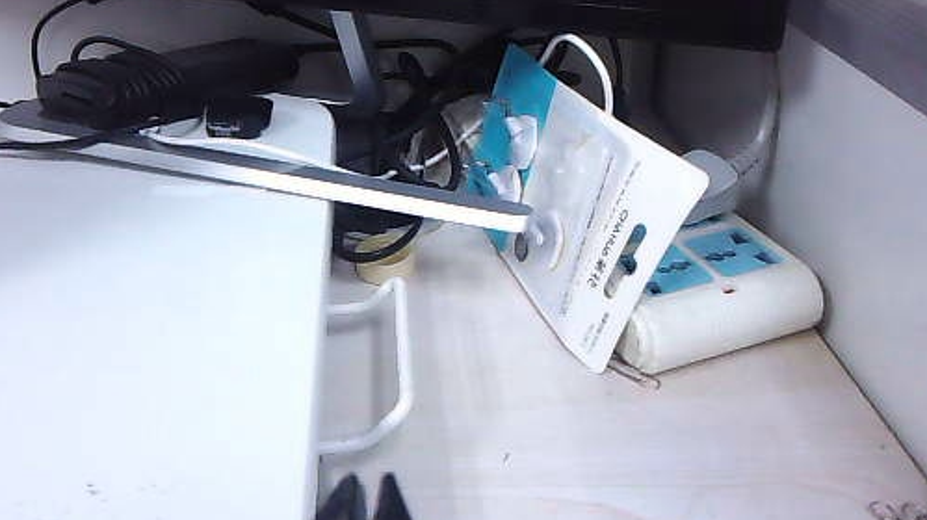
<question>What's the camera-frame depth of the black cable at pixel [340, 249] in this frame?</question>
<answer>Approximately 44.1cm.</answer>
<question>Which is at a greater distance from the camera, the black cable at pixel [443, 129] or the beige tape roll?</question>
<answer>The black cable.</answer>
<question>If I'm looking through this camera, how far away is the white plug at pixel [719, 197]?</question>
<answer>Approximately 42.9cm.</answer>
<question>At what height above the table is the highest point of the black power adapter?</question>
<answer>Approximately 9.8cm.</answer>
